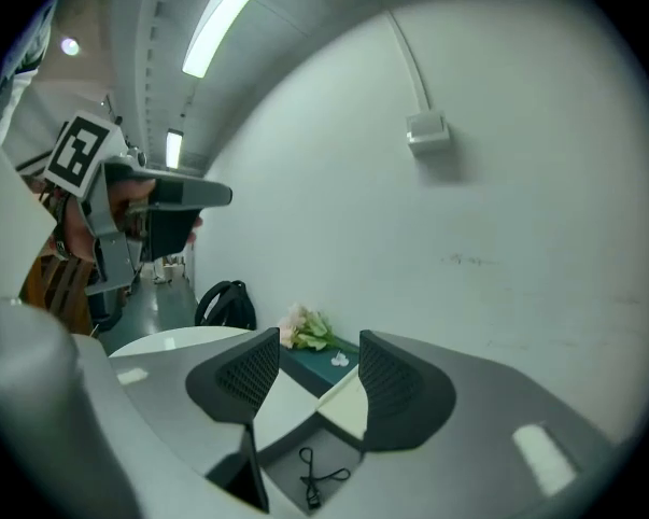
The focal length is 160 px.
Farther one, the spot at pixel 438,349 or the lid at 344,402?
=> lid at 344,402
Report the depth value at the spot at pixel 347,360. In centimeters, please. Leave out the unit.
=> 32.8
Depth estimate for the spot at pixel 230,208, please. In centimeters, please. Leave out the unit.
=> 103.8
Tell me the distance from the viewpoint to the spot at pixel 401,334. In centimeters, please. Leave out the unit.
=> 32.3
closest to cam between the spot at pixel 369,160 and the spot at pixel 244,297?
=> spot at pixel 369,160
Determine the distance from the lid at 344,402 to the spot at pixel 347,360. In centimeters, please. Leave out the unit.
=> 11.2
